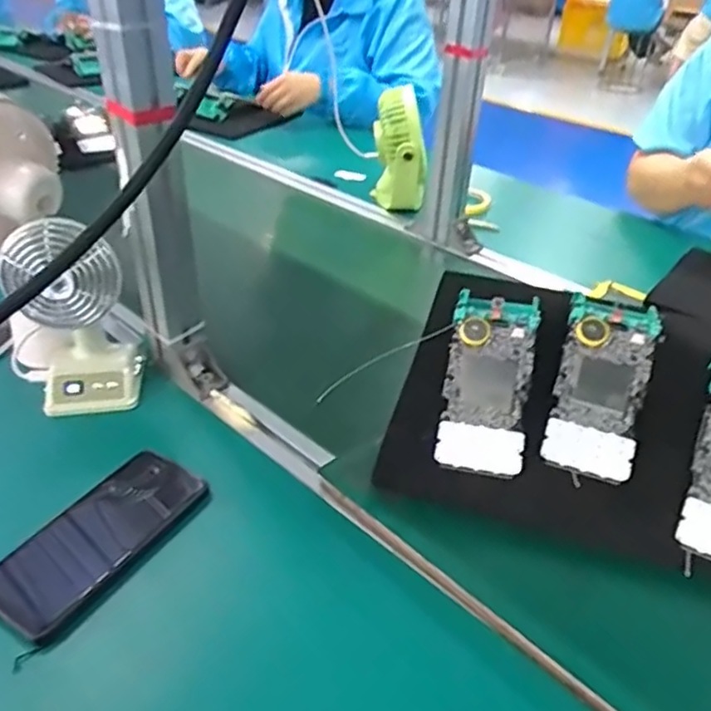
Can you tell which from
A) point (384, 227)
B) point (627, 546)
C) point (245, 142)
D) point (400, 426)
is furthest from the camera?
point (245, 142)

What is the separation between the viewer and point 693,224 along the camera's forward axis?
104.2 centimetres

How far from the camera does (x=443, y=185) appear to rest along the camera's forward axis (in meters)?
0.901

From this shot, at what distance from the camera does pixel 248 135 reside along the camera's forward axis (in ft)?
4.428

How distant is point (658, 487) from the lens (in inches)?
18.91

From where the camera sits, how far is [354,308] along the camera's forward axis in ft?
3.261

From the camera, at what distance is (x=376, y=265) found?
96.9cm

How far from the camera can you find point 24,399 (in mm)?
605

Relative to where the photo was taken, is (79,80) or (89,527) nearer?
(89,527)

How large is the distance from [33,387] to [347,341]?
50.3 cm

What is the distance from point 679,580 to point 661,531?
0.034 m

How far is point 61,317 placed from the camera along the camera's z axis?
54.3 cm

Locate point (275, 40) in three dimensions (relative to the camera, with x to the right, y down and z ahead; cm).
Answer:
(-21.1, -82.8, 169.1)

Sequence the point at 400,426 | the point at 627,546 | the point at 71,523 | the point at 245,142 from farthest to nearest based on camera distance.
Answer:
the point at 245,142 > the point at 71,523 > the point at 400,426 > the point at 627,546

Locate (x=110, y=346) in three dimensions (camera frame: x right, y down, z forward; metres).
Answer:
(-0.233, -0.008, 0.611)

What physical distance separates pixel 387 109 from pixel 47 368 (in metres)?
0.648

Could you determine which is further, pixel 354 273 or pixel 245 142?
pixel 245 142

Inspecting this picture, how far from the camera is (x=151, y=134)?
504 mm

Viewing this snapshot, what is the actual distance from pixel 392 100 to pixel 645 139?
0.430 m

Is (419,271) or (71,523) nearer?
(71,523)

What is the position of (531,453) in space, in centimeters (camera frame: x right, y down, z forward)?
(13.8, 7.7, 50.6)

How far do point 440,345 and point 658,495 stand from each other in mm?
207

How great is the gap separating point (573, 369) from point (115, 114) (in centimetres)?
42.7
